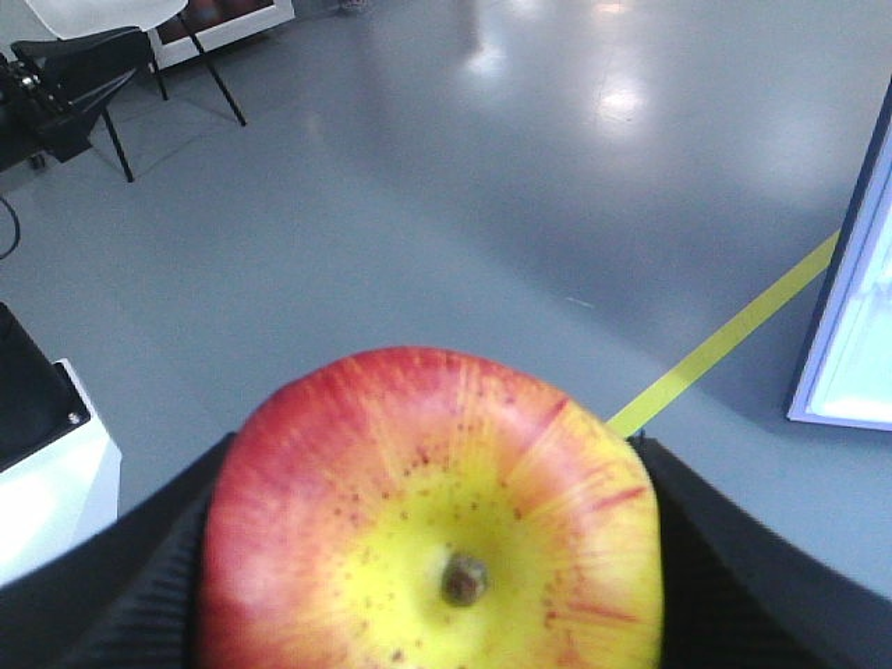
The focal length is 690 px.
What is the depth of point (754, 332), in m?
1.552
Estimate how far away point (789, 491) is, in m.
1.252
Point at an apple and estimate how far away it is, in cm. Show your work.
Position in the image: (423, 509)
Endpoints: (209, 508), (655, 508)
Size in pixels = 655 - 209 = 446 px
Real size ≈ 6.0 cm
Depth = focal length · real size / size in pixels = 690 · 6.0 / 446 = 9.3 cm
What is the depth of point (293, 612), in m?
0.084
